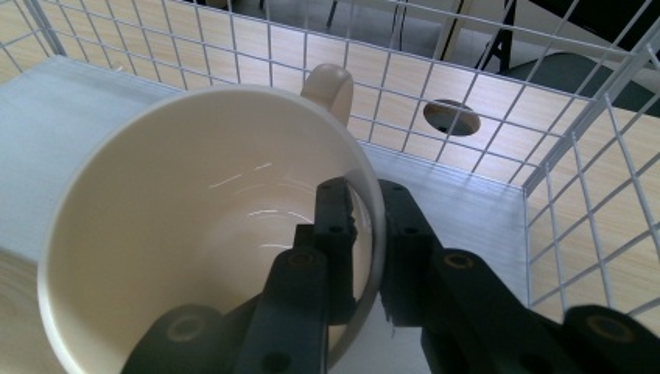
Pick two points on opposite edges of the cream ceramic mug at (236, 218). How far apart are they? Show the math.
True size ~ 9.3 cm
Edges: (51, 227), (382, 211)
Size in pixels = sqrt((382 - 51)**2 + (227 - 211)**2) = 331 px
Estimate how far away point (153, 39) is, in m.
0.345
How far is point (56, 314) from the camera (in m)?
0.087
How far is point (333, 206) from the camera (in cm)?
9.1
